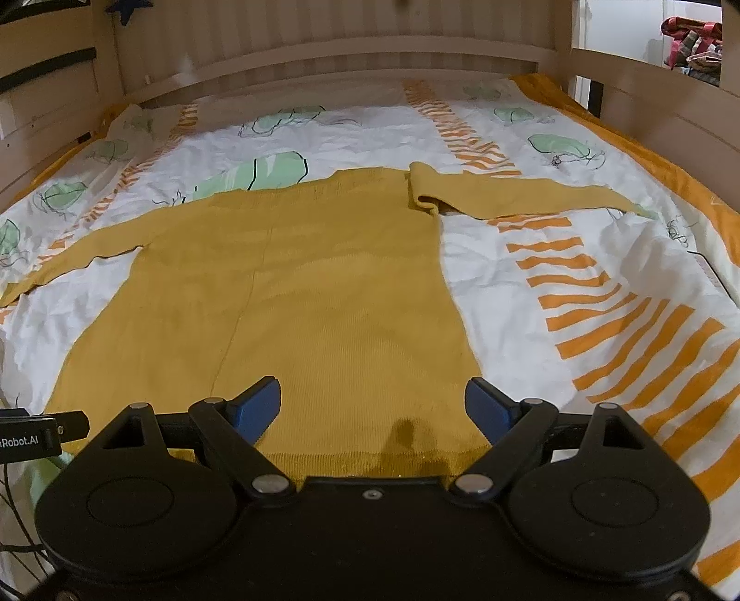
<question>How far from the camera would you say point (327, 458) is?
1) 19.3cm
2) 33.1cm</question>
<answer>1</answer>
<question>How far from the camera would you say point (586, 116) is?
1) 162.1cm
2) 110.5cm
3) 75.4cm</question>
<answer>3</answer>
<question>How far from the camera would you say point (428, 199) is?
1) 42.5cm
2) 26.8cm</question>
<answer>1</answer>
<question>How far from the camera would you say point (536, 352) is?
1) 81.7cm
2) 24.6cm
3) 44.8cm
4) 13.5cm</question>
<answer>2</answer>
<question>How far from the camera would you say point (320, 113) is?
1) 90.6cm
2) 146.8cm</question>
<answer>1</answer>
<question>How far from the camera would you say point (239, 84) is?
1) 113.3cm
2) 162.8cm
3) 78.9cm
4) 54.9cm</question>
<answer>1</answer>
